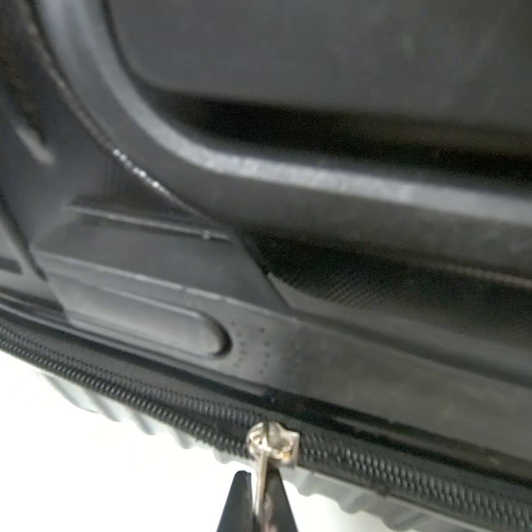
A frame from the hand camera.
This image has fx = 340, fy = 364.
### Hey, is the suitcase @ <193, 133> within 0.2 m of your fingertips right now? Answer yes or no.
yes

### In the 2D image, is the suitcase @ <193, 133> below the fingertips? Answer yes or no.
no

